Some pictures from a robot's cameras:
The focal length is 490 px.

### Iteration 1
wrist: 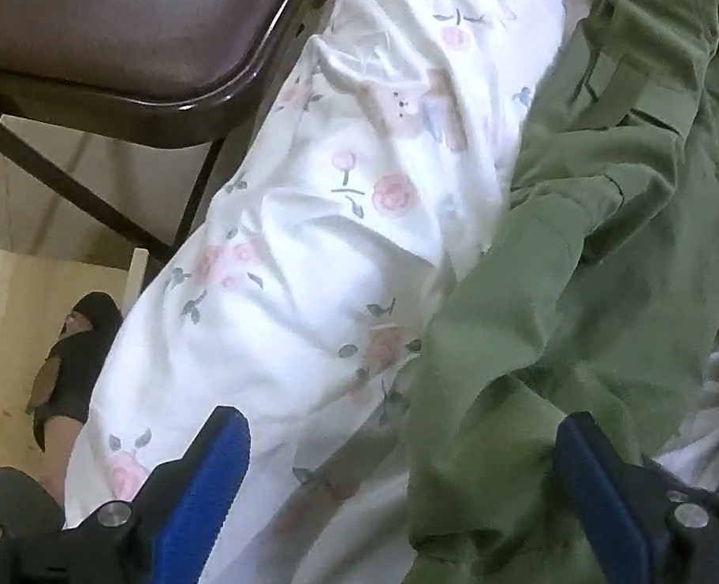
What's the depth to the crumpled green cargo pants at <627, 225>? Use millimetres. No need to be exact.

232 millimetres

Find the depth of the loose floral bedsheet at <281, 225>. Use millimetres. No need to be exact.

205 millimetres

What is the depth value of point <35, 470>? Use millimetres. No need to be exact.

432 millimetres


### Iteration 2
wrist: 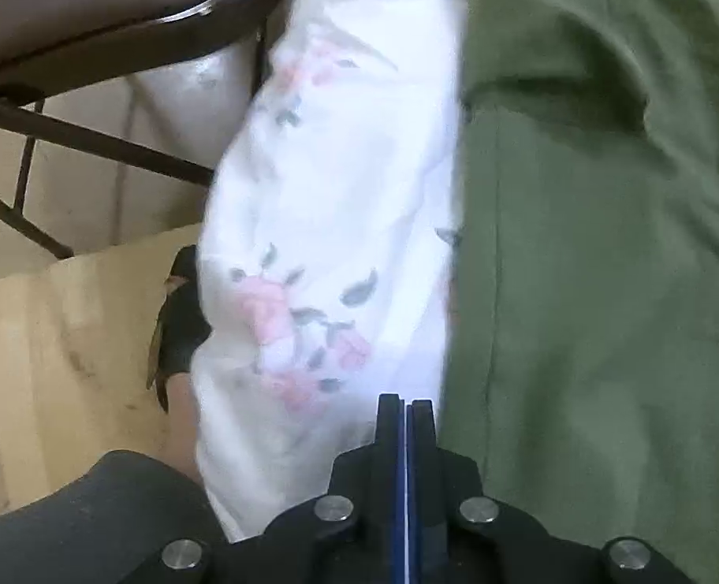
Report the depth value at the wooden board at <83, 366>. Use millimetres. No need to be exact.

497 millimetres

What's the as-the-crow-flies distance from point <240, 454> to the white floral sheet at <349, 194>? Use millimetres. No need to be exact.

93 millimetres

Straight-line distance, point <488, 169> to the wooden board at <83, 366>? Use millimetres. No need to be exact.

514 millimetres

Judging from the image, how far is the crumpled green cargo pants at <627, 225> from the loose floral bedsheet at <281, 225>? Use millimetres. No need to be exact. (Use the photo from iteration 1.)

180 millimetres

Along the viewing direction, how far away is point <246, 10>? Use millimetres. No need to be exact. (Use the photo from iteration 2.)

271 millimetres

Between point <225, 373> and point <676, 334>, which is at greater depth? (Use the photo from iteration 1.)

Point <676, 334>

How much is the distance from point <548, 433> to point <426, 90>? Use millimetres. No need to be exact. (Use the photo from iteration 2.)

126 millimetres

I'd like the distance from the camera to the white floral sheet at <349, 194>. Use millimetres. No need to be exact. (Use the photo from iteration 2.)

158 millimetres

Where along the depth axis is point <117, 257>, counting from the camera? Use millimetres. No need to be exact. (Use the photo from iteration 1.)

654 millimetres

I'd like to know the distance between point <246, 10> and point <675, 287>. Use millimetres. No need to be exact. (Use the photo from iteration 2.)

288 millimetres

